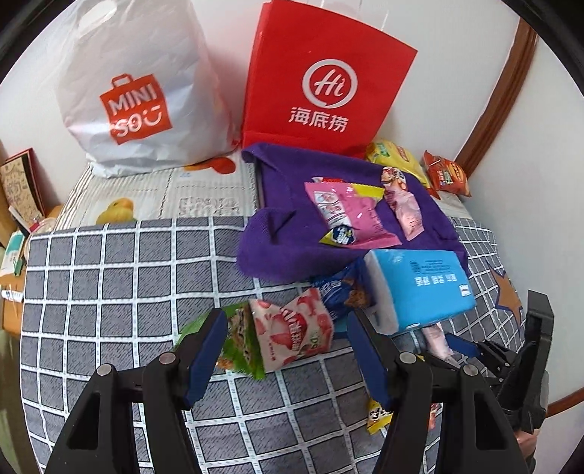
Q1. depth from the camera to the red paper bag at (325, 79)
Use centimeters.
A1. The camera sees the red paper bag at (325, 79) at a depth of 28.1 cm.

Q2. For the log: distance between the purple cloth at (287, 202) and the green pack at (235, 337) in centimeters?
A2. The distance separating the purple cloth at (287, 202) and the green pack at (235, 337) is roughly 19.5 cm.

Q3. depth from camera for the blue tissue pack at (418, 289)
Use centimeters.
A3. The distance between the camera and the blue tissue pack at (418, 289) comes out to 20.3 cm.

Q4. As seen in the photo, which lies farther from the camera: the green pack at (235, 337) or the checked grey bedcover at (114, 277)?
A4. Of the two, the green pack at (235, 337) and the checked grey bedcover at (114, 277), the farther is the checked grey bedcover.

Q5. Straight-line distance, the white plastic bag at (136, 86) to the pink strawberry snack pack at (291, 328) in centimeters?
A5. The segment joining the white plastic bag at (136, 86) and the pink strawberry snack pack at (291, 328) has a length of 32.0 cm.

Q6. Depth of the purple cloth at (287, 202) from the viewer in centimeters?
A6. In this image, the depth of the purple cloth at (287, 202) is roughly 30.6 cm.

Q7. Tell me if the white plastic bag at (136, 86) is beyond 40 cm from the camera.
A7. No

